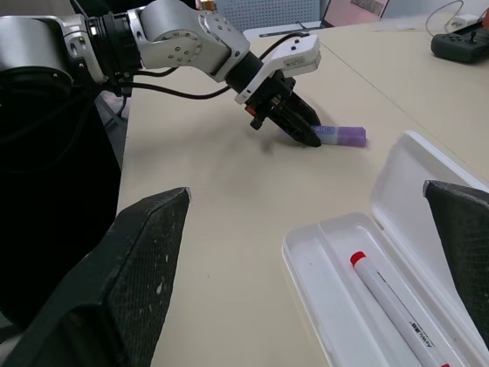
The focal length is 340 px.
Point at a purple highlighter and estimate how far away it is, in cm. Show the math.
Position in the image: (342, 136)
Endpoints: (318, 135), (365, 136)
Span in pixels = sqrt((365 - 318)^2 + (136 - 135)^2) = 47 px
True span: about 6.0 cm
Depth = focal length * true span / span in pixels = 340 * 6.0 / 47 = 43.4 cm
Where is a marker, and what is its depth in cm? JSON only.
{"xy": [420, 342], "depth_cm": 24.0}
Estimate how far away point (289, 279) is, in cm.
29.1
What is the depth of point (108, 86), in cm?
36.2
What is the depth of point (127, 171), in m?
0.413
